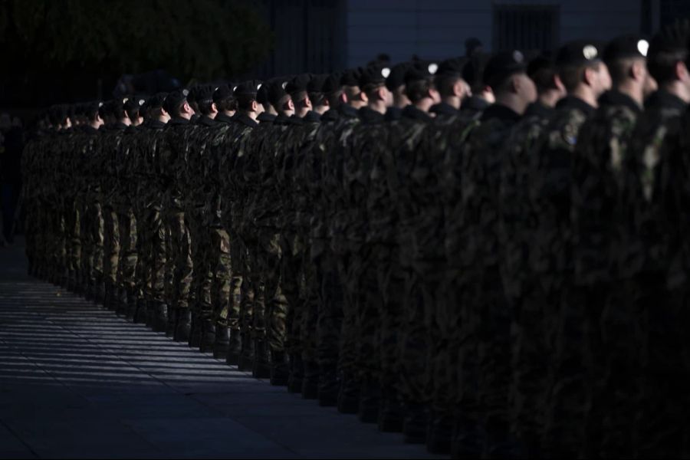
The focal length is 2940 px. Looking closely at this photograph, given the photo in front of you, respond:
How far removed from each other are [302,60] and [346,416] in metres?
44.7

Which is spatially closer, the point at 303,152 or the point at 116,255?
the point at 303,152

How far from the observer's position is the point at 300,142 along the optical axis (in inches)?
723

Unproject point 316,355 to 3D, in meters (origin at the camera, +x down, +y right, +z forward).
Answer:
(0.77, -0.18, 17.99)

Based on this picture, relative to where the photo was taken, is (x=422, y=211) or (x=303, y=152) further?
(x=303, y=152)

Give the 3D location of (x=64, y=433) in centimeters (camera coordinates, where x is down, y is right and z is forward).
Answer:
(114, -158, 1650)

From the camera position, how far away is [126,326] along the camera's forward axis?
27.3m

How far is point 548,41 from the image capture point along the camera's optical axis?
57.1m

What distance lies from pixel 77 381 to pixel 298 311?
2.38 meters

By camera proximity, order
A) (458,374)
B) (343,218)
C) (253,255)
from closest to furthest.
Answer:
(458,374), (343,218), (253,255)

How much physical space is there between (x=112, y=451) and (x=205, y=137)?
7.65 m

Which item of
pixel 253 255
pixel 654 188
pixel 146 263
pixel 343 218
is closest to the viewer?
pixel 654 188

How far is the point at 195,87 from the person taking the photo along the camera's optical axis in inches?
1023

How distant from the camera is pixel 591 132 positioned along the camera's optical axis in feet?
39.1

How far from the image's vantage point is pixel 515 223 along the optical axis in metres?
13.1

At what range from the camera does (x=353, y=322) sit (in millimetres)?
16682

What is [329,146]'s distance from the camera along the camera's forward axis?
17.2m

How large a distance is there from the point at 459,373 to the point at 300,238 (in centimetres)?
462

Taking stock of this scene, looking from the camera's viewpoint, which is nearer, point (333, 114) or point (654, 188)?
point (654, 188)

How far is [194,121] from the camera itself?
24393mm

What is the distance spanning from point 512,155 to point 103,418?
5.26m

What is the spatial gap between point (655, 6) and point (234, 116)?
91.0 feet

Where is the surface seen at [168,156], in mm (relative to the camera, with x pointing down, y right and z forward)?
(-634, -1514, 25164)
